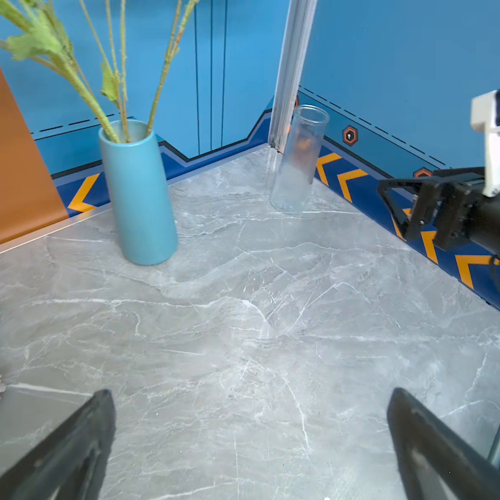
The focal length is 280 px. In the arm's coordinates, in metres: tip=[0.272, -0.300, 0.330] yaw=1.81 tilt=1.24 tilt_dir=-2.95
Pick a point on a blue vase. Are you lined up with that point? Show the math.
Blue vase: pixel (133, 162)
Where the gripper would land if lowered vertically: (213, 496)
Gap right in the image ≈ -0.139 m
Gap up in the image ≈ 0.304 m
Image right, in the arm's axes = (cos(yaw), sin(yaw)) = (cos(1.81), sin(1.81)) = (-0.237, 0.972)
Image up, in the arm's axes = (-sin(yaw), cos(yaw)) = (-0.972, -0.237)
Move = gap right × image right + gap up × image up = -0.139 × (-0.237, 0.972) + 0.304 × (-0.972, -0.237) = (-0.263, -0.207) m
Goal = tip + move = (0.272, -0.300) + (-0.263, -0.207) = (0.009, -0.507) m
Distance to move = √((-0.263)² + (-0.207)²) = 0.335 m
Lined up (within 0.02 m)? 0.335 ≥ 0.02, so no
